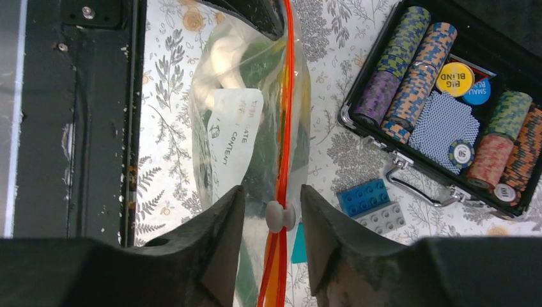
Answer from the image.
Need the left-right offset of the small white slider near (279,217) wrt the fingertips. Give it in cm.
right by 0.4 centimetres

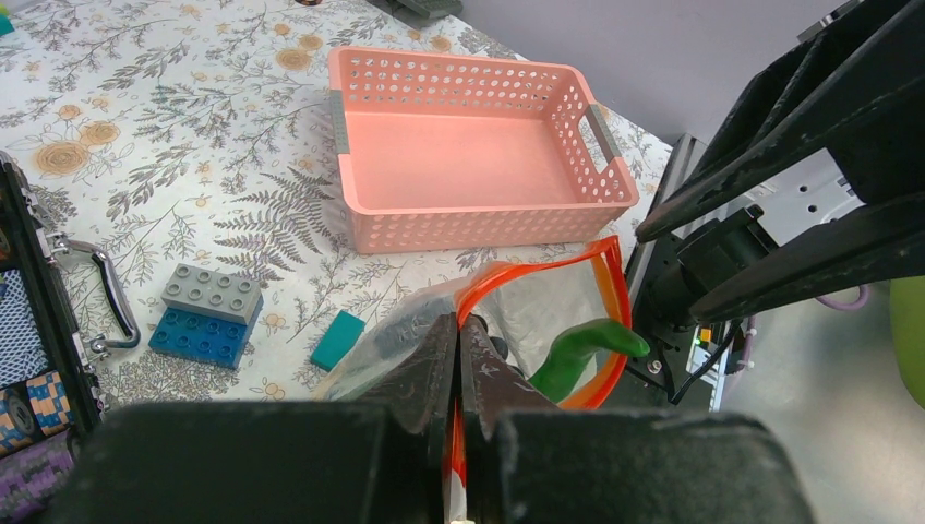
Need the left-right offset of the pink basket near (469,164) wrt the fingertips. Give it in cm.
right by 0.7 centimetres

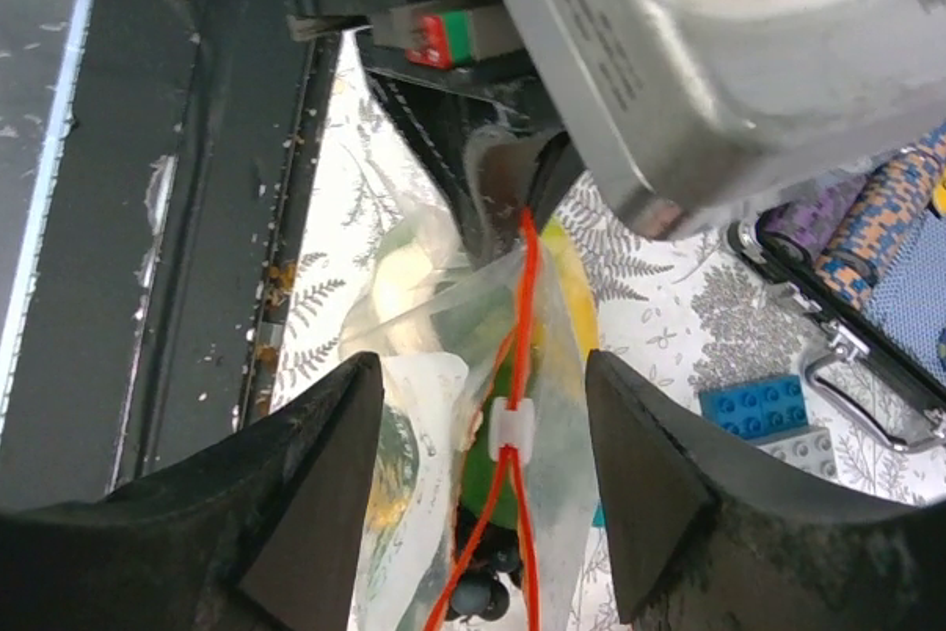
Need the left-right offset of the white slider near (512,432) wrt the fingertips. Give it in cm.
right by 0.7 centimetres

